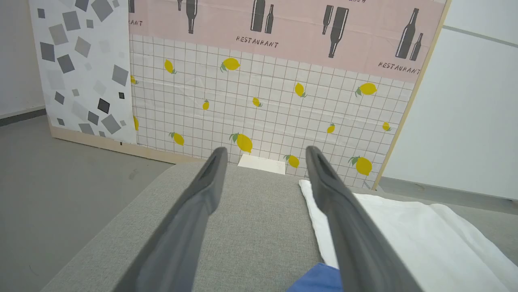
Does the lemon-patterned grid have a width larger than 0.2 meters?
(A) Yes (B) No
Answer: (A) Yes
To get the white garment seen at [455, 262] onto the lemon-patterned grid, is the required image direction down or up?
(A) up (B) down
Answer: (A) up
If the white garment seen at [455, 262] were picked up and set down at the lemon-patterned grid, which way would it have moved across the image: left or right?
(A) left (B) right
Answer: (A) left
